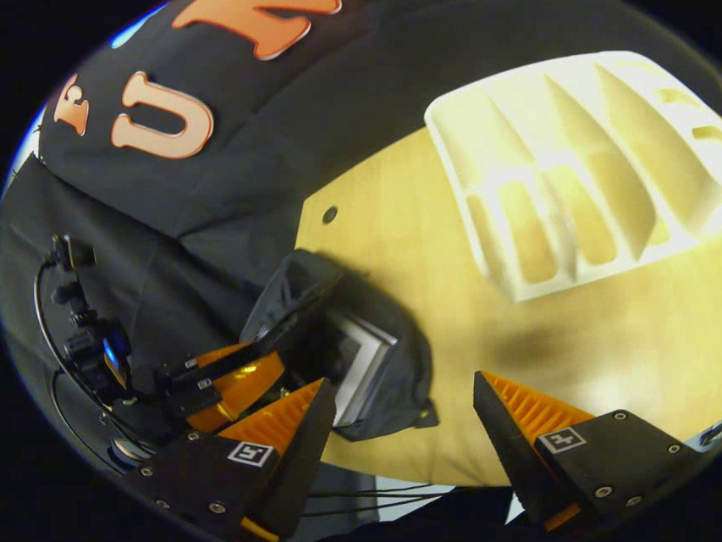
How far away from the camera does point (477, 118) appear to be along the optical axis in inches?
9.93

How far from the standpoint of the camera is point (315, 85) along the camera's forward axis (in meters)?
0.385

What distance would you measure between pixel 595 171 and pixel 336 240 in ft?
1.795

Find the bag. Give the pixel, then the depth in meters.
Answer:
(397,381), 0.333 meters

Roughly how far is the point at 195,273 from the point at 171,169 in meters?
0.376

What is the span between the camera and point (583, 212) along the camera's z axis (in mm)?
261

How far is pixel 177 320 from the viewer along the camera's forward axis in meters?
0.665

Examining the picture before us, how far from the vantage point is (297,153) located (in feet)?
1.921

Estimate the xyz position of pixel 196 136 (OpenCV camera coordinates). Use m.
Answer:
(-0.388, -0.342, 0.463)

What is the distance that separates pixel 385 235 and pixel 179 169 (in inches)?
23.29

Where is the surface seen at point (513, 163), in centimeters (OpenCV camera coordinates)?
(21.2, -17.6, 31.3)

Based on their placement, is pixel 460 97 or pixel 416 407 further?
pixel 416 407

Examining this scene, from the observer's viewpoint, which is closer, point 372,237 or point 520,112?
point 520,112

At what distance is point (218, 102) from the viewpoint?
384 mm

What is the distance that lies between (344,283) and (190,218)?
2.301ft

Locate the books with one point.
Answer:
(363, 360)

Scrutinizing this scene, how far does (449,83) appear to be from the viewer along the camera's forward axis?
1.216 ft

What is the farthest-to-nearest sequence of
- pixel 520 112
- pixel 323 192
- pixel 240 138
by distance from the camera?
pixel 323 192, pixel 240 138, pixel 520 112

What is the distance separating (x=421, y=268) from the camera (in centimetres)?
43.3
